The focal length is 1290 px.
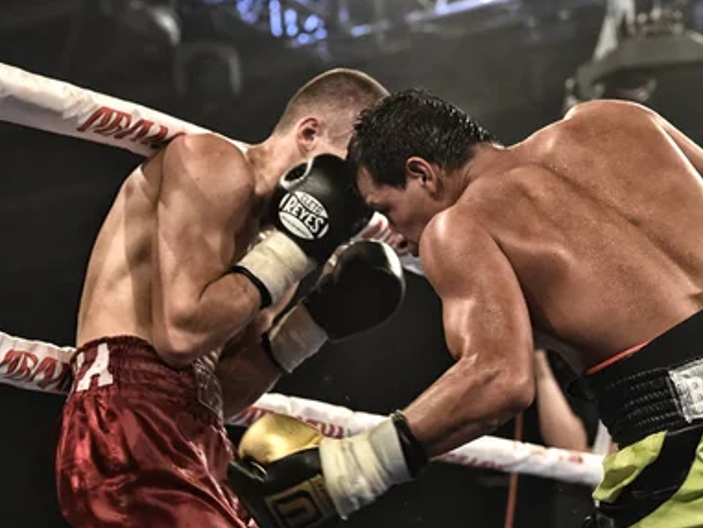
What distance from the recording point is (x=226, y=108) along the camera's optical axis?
19.9 feet

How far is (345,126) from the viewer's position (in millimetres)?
2210

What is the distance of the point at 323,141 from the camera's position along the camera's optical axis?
2199 millimetres

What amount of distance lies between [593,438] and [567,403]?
38 cm

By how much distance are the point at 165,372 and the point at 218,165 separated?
324 mm

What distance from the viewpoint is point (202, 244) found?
1.90 metres

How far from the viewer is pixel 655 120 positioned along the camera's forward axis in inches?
73.9

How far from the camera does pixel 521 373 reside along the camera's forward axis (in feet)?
5.34

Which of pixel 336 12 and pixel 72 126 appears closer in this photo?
pixel 72 126

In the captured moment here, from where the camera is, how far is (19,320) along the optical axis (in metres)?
4.49

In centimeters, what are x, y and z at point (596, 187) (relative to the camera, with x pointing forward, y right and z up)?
(178, 34, 11)

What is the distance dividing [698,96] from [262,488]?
3663mm

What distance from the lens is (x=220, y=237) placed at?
1926 millimetres

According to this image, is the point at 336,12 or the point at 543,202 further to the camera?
the point at 336,12

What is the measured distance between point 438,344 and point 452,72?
279cm

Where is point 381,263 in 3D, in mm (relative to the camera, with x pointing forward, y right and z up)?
(2154, 49, 2)

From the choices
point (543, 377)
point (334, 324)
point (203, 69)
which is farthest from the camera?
point (203, 69)

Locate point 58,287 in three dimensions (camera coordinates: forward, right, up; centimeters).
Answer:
(504, -115, -9)

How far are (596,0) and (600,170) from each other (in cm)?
428

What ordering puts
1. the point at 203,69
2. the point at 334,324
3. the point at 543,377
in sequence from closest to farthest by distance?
the point at 334,324 < the point at 543,377 < the point at 203,69

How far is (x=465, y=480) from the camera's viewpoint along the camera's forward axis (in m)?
3.69

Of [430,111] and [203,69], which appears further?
[203,69]

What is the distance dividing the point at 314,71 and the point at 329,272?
14.0 feet
